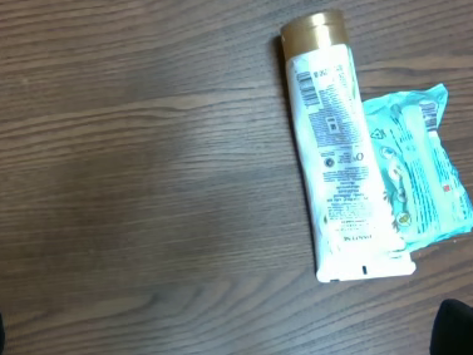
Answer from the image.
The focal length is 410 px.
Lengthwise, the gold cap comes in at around 4.6 cm.
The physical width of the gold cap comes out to 2.6 cm.
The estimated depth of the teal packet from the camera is 31.8 cm.
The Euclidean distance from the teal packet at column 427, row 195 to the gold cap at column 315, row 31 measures 15.4 cm.
